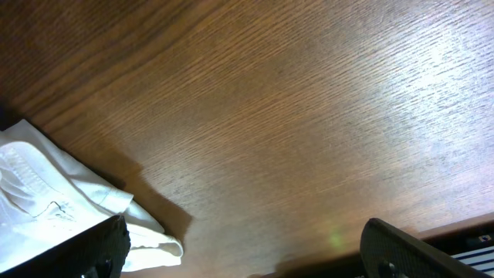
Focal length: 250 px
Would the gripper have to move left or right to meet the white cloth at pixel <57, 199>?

left

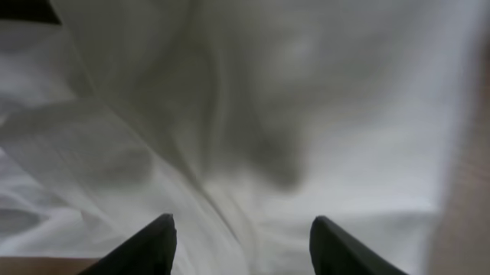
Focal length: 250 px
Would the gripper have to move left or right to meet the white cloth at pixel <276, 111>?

right

